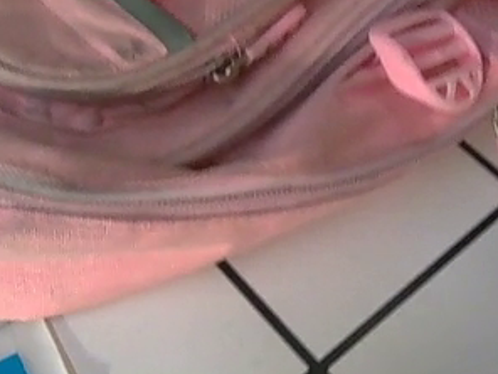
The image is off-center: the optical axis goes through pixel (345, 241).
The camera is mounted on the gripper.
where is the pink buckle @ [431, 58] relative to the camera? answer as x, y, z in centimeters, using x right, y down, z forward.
[2.8, -6.0, 21.9]
